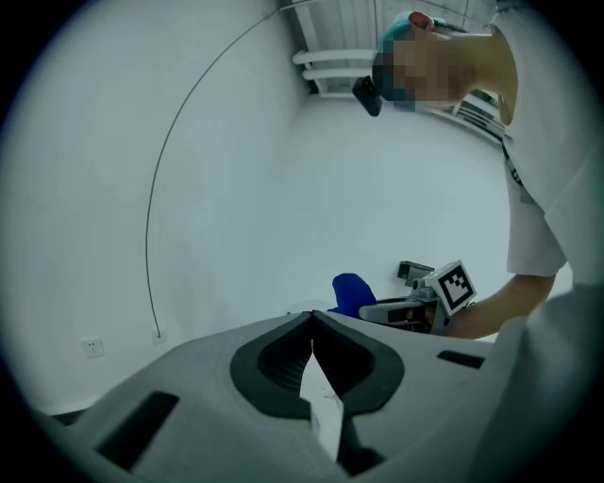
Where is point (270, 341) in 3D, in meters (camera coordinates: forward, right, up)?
(0.064, -0.017, -0.051)

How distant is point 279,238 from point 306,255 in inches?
8.56

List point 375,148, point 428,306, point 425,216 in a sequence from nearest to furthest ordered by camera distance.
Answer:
point 428,306, point 425,216, point 375,148

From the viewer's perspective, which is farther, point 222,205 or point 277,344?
point 222,205

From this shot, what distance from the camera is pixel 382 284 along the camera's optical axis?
764 mm

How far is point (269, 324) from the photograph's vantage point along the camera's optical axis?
8.3 cm

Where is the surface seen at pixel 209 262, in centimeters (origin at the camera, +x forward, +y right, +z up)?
(72.4, -53.3, -12.1)

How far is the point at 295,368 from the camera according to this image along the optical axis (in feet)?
0.261

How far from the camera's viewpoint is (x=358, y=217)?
848 millimetres

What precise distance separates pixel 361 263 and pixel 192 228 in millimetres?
930

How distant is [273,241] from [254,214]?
24.7cm

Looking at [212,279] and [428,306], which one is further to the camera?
[212,279]

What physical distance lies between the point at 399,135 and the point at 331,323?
137.8 cm

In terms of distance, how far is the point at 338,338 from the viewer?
72 mm

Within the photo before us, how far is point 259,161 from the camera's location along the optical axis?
88.8 cm

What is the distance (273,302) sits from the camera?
3.002ft

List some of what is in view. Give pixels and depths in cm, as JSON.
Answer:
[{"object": "cloth", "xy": [352, 292], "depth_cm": 25.4}]

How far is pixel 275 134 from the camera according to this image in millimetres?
944
